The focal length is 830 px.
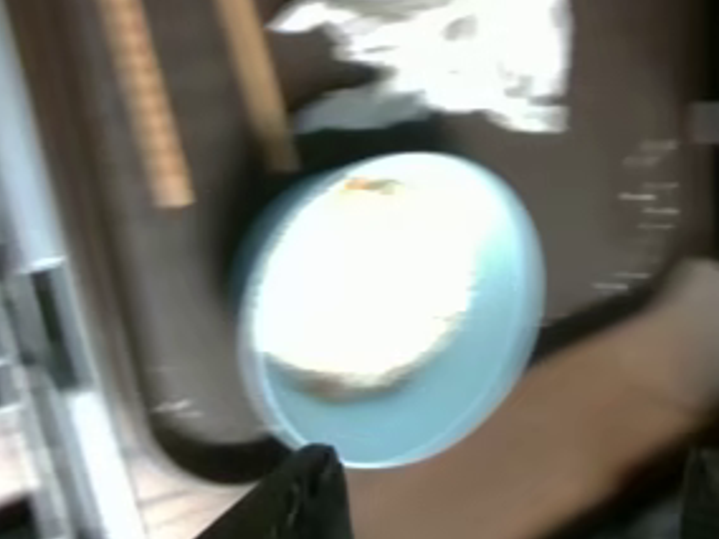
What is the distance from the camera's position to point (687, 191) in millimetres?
424

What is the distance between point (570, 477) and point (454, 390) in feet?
0.413

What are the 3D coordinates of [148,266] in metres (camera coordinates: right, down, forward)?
(-0.072, -0.002, 0.307)

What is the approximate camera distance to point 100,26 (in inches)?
11.06

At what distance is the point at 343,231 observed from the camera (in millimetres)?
326

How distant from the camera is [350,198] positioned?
32.5 cm

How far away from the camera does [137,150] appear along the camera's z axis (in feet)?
0.969

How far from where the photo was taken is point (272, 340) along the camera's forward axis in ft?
1.072

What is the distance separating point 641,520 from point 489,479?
0.117 m

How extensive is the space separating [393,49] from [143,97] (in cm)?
9.3

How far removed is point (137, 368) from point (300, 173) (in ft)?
0.296

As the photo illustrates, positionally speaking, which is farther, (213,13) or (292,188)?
(292,188)

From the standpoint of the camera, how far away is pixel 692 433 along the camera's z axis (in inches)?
18.62

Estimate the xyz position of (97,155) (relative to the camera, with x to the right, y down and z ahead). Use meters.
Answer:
(-0.085, -0.038, 0.290)

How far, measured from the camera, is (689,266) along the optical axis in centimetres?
44.1

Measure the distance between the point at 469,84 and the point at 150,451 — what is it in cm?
18.6

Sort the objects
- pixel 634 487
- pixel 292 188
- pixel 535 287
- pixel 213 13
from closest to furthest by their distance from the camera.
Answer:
pixel 213 13, pixel 292 188, pixel 535 287, pixel 634 487

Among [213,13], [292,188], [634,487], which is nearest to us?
[213,13]

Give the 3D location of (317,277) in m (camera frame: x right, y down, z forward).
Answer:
(-0.015, 0.002, 0.326)

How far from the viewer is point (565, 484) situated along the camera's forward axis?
1.413 feet

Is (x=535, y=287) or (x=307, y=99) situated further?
(x=535, y=287)

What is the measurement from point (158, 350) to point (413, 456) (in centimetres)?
10.3
